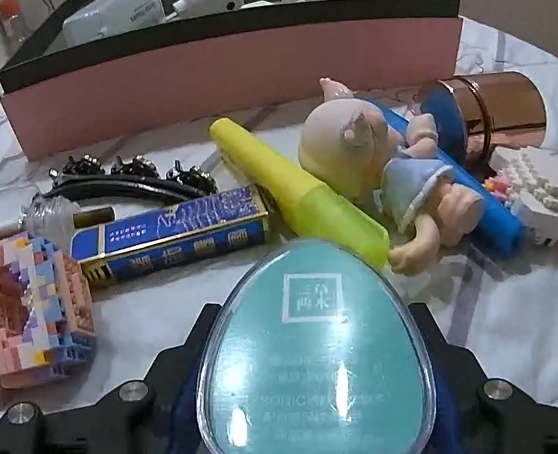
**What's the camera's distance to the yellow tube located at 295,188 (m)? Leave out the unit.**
0.139

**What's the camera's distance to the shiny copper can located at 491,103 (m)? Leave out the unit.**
0.151

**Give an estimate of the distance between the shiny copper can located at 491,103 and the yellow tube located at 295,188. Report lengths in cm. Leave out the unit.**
9.5

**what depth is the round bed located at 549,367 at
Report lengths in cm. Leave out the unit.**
10.4

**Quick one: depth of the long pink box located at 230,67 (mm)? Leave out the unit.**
205

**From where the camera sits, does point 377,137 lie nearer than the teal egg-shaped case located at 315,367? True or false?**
False.

